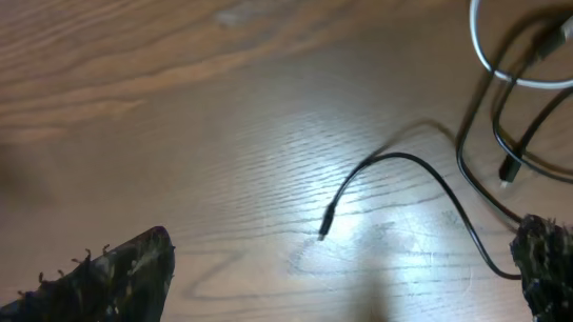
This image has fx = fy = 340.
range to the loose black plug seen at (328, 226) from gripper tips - 25.3 cm.
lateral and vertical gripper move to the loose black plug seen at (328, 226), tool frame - Left: 0.7 cm, then down: 15.7 cm.
